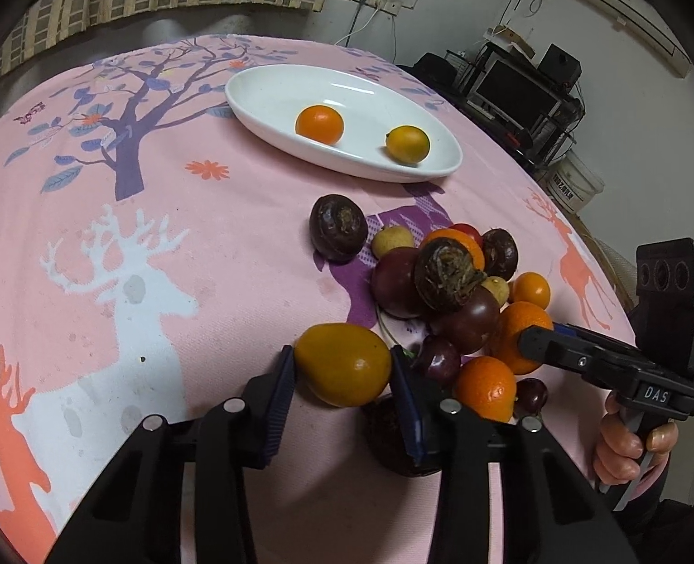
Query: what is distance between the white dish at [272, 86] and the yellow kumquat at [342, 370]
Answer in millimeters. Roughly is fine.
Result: roughly 320 mm
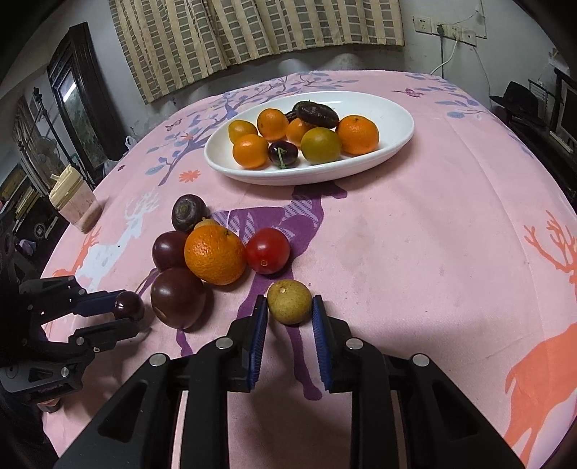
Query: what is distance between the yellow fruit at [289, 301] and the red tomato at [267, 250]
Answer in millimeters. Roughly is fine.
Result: roughly 36 mm
